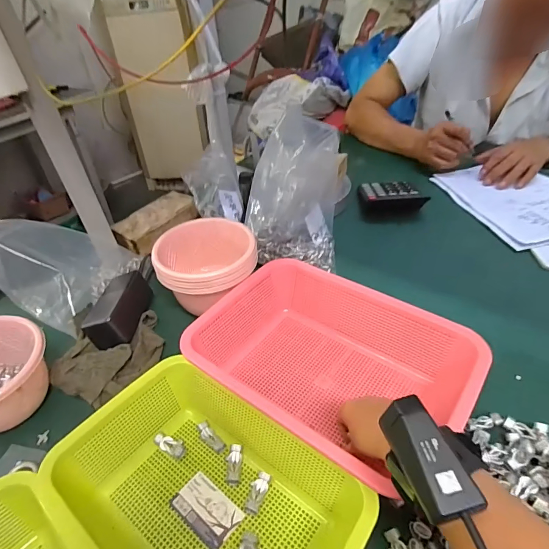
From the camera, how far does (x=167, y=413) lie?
1.343 ft

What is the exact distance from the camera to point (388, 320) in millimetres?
477

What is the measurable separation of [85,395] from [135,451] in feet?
0.338

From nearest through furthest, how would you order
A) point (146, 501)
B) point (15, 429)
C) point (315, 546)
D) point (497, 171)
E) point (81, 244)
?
point (315, 546)
point (146, 501)
point (15, 429)
point (81, 244)
point (497, 171)

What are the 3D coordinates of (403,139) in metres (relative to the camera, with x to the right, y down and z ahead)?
(0.300, -0.310, 0.911)

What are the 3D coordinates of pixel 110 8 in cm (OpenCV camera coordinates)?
(-77.5, -122.8, 178.7)

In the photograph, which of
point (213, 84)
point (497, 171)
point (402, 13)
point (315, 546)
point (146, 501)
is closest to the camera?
point (315, 546)

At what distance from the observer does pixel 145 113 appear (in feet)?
6.945

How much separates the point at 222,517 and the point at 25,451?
0.824ft

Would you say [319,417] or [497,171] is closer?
[319,417]

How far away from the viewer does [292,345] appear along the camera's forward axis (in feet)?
1.654

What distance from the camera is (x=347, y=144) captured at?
102.4 centimetres

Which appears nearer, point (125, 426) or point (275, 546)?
point (275, 546)

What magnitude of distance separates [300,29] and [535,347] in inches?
66.75

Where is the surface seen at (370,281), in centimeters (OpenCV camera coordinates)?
(18.3, 2.0, 71.0)

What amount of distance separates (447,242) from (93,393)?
2.133 feet

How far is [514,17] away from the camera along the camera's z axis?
76.6 cm

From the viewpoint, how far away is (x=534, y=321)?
22.38 inches

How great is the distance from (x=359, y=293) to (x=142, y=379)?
296mm

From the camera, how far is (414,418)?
227 mm

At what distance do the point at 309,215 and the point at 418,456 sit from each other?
445 mm

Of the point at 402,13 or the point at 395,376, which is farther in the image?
the point at 402,13

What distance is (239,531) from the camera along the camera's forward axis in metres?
0.321
